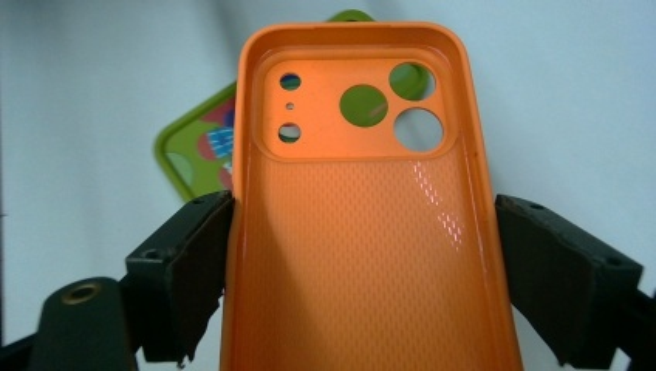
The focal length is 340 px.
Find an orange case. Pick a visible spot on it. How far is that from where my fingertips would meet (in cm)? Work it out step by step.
Where the fingertips would meet: pixel (354, 205), depth ~ 11.2 cm
Orange case: pixel (365, 280), depth ~ 8.3 cm
Ahead = object depth - fingertip depth = 8.3 - 11.2 = -2.9 cm
Right of the fingertips ~ 0.1 cm
Down from the fingertips ~ 1.7 cm
Distance = sqrt(ahead**2 + right**2 + down**2) = sqrt((-2.9)**2 + 0.1**2 + 1.7**2) = 3.4 cm
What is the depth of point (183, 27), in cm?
22.1
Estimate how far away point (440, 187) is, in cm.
9.2
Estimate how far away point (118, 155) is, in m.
0.19
